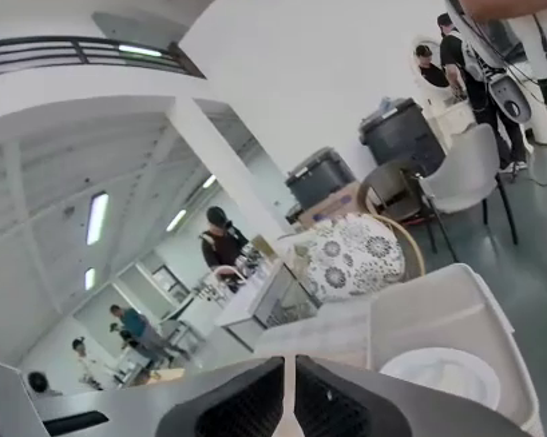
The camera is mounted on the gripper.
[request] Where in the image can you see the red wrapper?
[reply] I can't spot any red wrapper.
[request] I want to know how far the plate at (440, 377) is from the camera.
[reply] Close to 0.17m.
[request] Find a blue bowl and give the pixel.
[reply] I can't tell, because I don't see any blue bowl.
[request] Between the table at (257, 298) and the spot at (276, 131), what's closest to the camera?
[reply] It looks like the table at (257, 298) is nearer.
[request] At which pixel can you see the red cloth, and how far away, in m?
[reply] I can't spot any red cloth.
